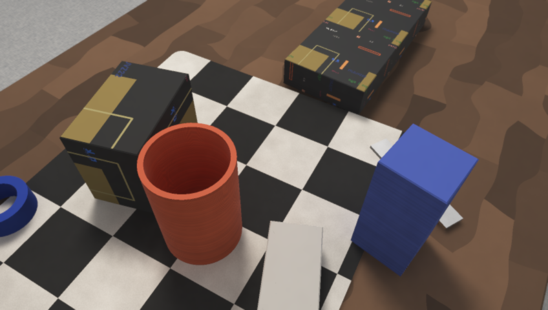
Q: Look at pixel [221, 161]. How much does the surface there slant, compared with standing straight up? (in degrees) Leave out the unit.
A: 0
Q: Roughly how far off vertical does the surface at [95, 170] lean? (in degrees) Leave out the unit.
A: 0
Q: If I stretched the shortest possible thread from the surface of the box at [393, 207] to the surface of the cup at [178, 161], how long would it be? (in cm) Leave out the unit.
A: 8.9
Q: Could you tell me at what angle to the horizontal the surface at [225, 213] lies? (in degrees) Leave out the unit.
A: 90
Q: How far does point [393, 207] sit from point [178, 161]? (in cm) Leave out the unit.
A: 15.9
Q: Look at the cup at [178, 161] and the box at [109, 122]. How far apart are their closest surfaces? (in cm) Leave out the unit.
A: 0.8
